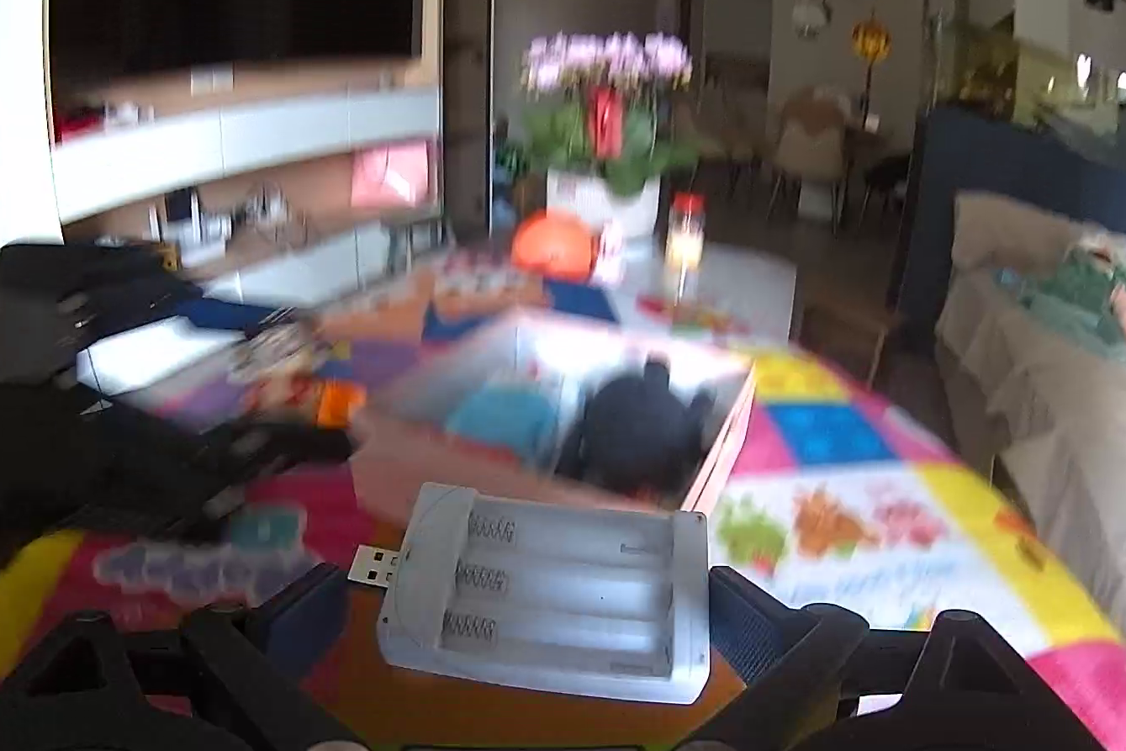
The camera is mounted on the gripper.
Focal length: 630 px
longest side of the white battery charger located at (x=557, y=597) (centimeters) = 6.1
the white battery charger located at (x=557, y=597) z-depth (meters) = 0.117
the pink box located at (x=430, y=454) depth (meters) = 0.335
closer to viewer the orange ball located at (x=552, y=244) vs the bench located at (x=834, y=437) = bench
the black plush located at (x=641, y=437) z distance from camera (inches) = 14.5
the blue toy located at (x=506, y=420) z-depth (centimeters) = 39.9
